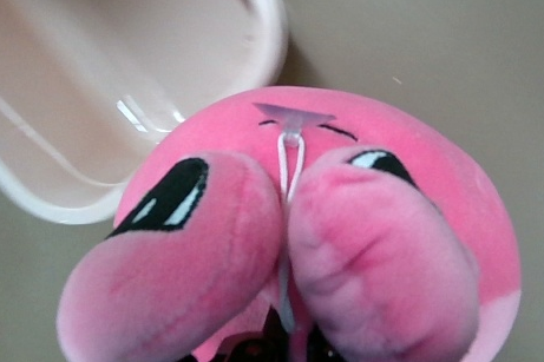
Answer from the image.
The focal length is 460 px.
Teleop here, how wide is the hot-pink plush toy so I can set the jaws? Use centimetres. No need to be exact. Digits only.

8

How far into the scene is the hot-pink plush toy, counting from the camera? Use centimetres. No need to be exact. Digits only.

11

